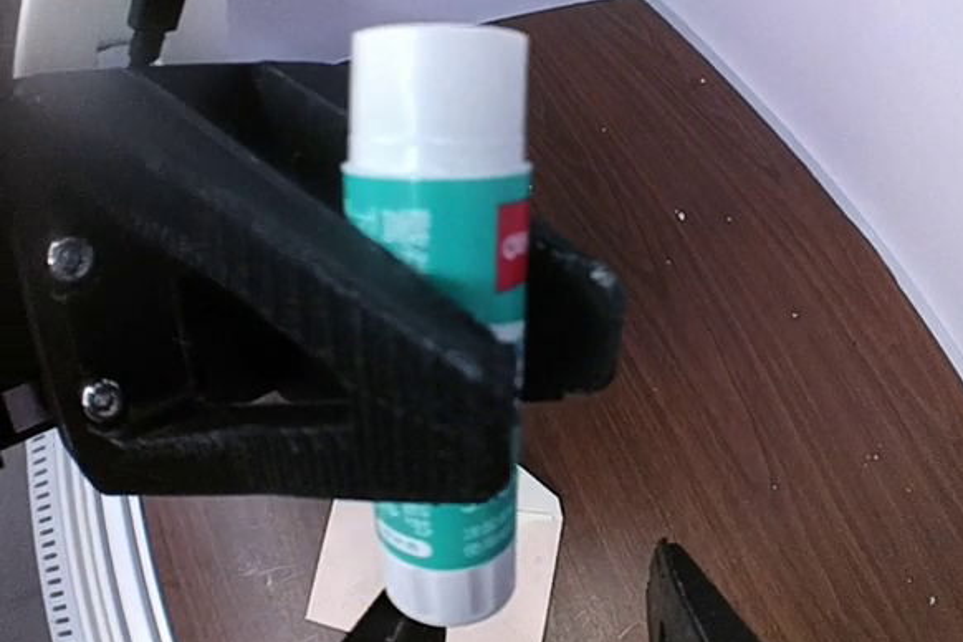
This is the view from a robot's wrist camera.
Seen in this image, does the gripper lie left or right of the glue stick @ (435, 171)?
right
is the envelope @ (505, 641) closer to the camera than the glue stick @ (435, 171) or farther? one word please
farther
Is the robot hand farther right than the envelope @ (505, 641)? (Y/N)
Y
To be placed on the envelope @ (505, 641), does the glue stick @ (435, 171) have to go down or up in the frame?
down
